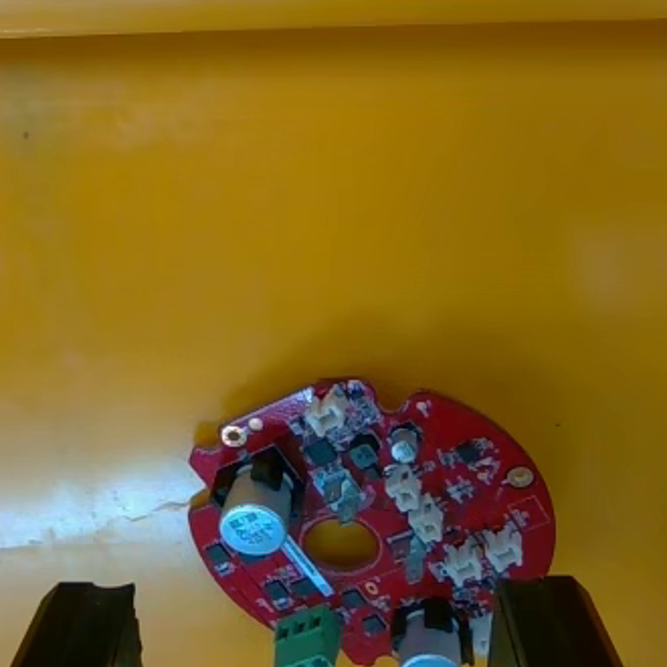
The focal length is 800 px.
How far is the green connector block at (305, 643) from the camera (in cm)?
20.3
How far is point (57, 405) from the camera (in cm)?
19.4
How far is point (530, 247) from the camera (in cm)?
18.5
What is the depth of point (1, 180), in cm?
17.4
